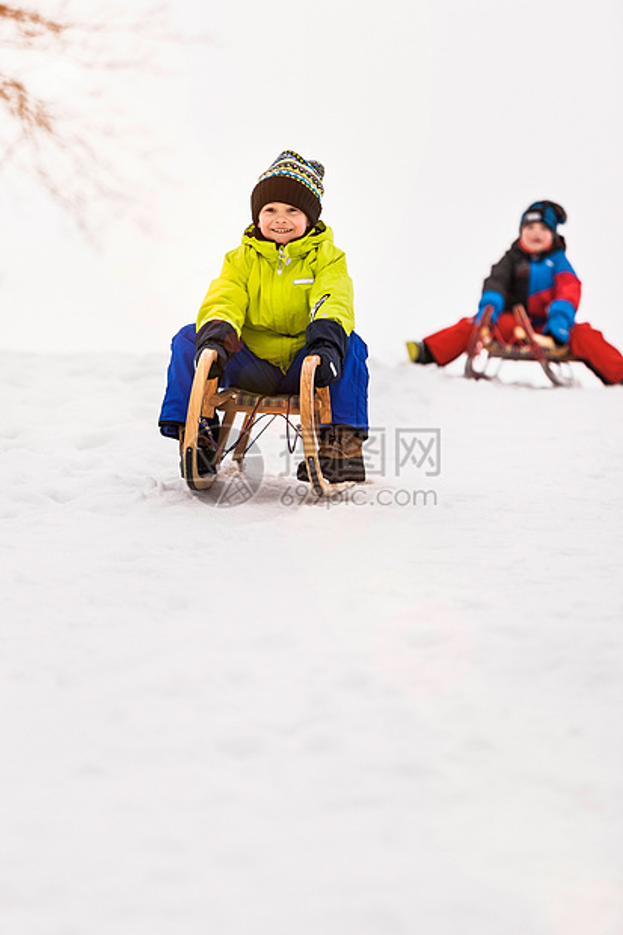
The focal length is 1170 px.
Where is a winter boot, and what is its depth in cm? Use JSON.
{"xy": [338, 454], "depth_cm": 322.2}
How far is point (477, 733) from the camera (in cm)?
196.7
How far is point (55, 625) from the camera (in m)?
2.248
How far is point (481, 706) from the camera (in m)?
2.018
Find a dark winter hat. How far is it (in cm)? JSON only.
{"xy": [290, 186], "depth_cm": 320.2}
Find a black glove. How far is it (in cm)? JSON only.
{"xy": [326, 349], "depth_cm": 298.0}
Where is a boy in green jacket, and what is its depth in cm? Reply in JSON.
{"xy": [281, 315], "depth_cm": 320.9}
